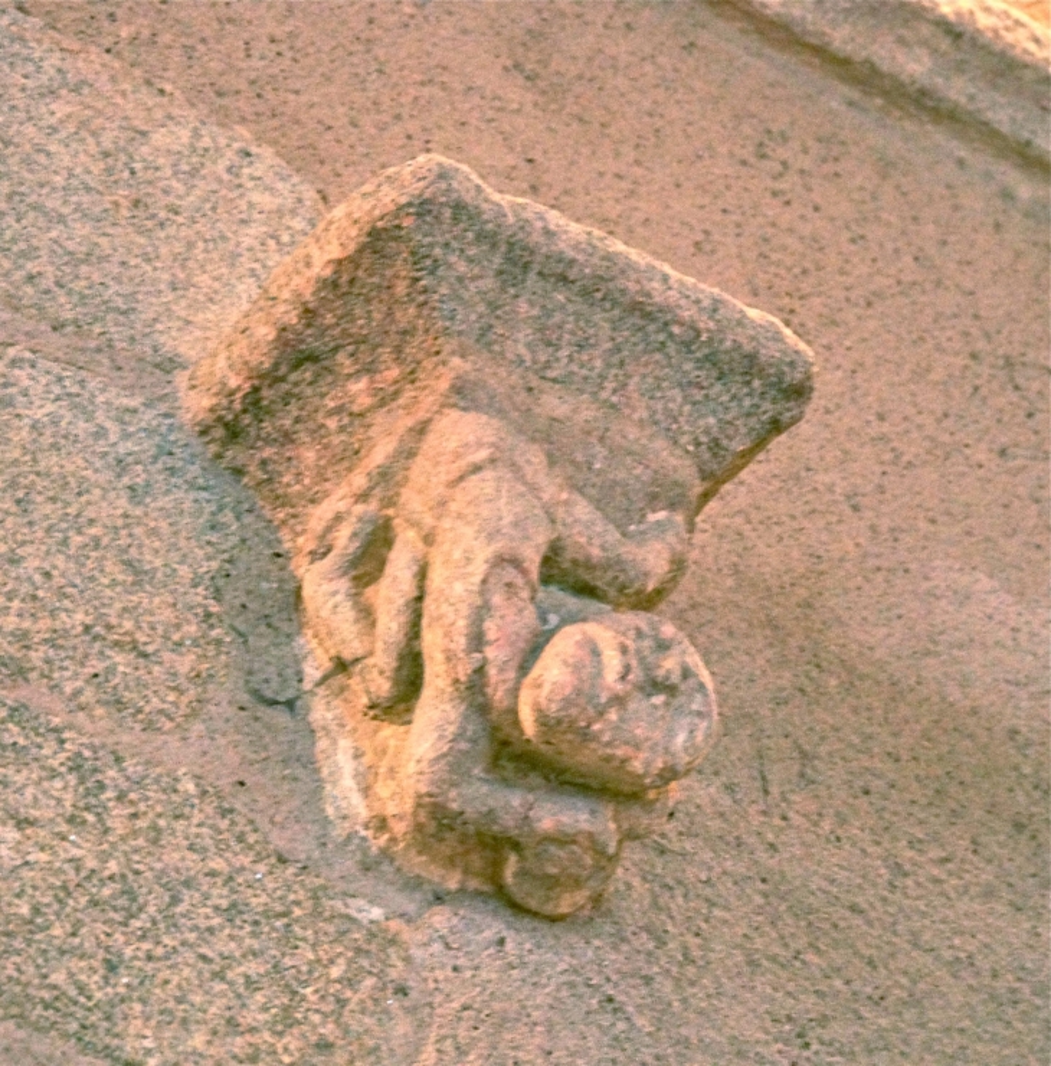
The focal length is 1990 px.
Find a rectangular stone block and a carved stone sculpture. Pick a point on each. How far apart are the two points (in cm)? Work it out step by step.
Rectangular stone block: pixel (491, 350), depth ~ 114.0 cm
Carved stone sculpture: pixel (497, 514), depth ~ 108.5 cm
Offset in the image plane ~ 9.5 cm
Depth offset = 114.0 - 108.5 = 5.5 cm
Straight-line distance = sqrt(offset in the image plane**2 + depth offset**2) = sqrt(9.5**2 + 5.5**2) = 11.0 cm
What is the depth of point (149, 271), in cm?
123.7
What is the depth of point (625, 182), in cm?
146.9
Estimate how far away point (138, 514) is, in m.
1.161
